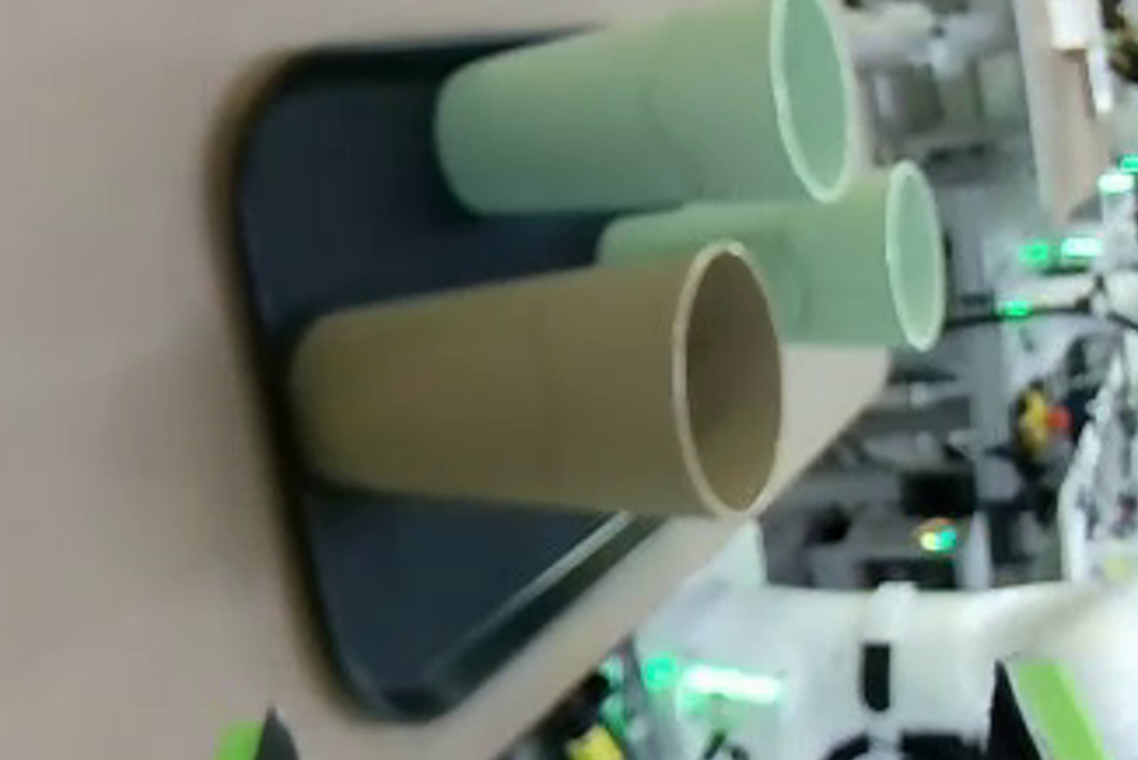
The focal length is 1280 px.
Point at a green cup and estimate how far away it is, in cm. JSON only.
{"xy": [709, 106], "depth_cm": 46.2}
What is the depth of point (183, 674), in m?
0.393
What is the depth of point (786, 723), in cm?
95.5
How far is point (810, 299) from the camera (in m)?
0.579
